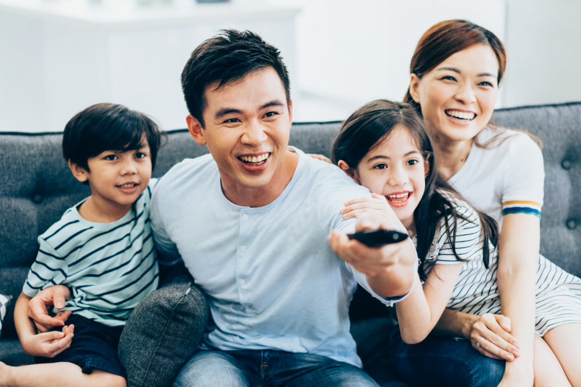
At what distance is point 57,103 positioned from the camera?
3.95m

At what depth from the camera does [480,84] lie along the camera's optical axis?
1649mm

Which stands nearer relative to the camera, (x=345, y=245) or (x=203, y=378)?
(x=345, y=245)

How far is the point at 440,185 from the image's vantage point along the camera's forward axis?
5.34 ft

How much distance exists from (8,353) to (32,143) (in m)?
0.52

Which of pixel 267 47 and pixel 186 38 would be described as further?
pixel 186 38

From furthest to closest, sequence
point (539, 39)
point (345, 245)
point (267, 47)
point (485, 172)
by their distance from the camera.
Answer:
point (539, 39) > point (485, 172) > point (267, 47) > point (345, 245)

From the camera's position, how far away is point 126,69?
3.37 metres

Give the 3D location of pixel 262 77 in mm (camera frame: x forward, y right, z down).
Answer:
(1352, -53, -222)

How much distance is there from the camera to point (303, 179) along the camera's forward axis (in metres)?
1.49

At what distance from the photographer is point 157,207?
5.29 ft

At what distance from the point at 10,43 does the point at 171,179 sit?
3.19 meters

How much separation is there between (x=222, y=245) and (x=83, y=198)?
483 millimetres

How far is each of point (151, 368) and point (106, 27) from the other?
2195mm

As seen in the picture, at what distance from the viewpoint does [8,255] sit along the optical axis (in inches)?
69.1

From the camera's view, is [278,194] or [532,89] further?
[532,89]

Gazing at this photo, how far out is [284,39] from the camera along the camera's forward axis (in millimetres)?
3738

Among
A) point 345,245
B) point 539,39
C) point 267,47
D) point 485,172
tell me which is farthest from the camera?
point 539,39

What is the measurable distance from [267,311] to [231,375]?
15cm

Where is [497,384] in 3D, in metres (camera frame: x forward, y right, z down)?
(1.43, 0.41, 0.38)

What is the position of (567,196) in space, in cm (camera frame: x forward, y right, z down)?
(199, 77, 1)

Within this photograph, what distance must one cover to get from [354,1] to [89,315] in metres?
4.39

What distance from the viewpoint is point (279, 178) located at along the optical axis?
58.2 inches
